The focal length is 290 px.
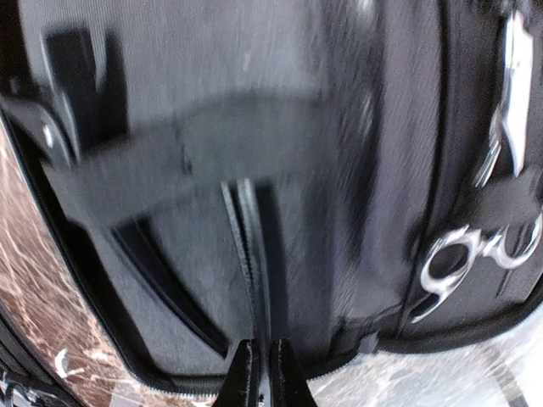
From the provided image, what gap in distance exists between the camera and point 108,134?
0.204 feet

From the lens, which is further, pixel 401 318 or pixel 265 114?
pixel 401 318

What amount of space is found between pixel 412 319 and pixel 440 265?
3.3 cm

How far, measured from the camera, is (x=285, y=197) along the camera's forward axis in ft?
0.235

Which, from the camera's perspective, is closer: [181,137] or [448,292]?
[181,137]

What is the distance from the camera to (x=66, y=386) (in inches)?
6.37

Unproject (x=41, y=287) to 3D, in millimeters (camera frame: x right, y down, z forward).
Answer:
(-102, 38, 103)

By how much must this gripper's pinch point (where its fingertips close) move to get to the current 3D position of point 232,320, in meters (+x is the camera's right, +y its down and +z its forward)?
(-0.011, -0.011, 0.003)

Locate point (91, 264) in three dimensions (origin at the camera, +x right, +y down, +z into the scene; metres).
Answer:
(-0.058, 0.020, 0.085)

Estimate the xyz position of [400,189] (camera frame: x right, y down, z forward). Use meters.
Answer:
(0.039, -0.004, 0.076)

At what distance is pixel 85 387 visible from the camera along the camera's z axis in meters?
0.159

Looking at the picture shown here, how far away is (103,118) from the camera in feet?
0.203

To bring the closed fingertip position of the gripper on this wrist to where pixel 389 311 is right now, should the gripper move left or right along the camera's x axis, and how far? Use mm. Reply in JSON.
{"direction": "right", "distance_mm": 50}

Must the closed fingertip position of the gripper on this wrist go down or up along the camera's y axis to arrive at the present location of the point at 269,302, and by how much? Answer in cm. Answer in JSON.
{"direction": "up", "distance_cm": 2.1}

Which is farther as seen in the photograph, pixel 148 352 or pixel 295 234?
pixel 148 352

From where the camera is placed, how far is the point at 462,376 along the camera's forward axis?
17.9cm

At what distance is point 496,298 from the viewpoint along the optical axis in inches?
4.18

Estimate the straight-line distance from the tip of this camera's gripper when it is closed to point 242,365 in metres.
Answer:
0.021

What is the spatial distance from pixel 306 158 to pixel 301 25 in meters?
0.031

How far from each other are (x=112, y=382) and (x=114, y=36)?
0.194 meters

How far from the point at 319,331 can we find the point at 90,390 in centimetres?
18.5

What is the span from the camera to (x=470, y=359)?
0.161 meters

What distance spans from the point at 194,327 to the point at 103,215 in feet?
0.174

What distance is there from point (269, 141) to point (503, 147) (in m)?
0.070

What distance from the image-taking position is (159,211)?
7.3cm
